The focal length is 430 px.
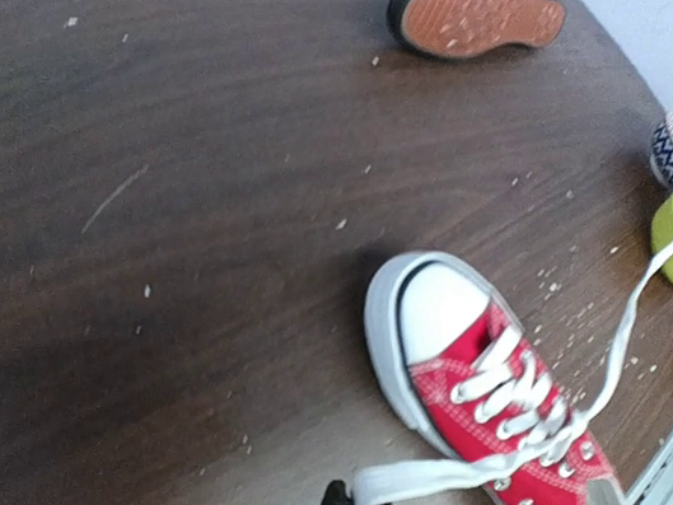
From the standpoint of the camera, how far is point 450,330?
209 mm

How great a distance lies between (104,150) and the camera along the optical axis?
0.775 feet

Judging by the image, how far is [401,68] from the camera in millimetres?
337

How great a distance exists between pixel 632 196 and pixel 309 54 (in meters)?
0.360

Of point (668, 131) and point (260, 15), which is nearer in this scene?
point (260, 15)

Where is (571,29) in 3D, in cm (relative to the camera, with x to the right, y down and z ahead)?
(33.1, -32.4, 49.3)

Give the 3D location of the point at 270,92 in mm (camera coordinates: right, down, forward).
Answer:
(-47, -114, 288)

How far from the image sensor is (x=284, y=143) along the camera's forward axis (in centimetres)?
27.5

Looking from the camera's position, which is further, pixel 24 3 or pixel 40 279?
pixel 24 3

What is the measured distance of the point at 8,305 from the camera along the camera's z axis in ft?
0.615

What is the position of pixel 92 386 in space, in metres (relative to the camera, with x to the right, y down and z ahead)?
(-0.126, 0.067, 0.189)

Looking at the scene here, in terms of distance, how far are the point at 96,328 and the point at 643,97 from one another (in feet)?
2.323

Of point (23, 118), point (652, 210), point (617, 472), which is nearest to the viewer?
point (23, 118)

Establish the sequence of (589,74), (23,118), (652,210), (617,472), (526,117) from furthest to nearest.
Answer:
(589,74) > (652,210) > (526,117) > (617,472) > (23,118)

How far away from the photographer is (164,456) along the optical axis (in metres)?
0.187

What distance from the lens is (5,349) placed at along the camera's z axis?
17.9 cm

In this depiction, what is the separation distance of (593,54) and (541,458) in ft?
1.823

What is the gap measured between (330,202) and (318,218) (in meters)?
0.014

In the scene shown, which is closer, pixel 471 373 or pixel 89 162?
pixel 471 373

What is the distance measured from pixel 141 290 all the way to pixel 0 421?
0.359 feet

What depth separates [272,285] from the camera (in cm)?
23.8

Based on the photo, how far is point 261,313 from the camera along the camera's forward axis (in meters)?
0.230

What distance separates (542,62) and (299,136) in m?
0.326
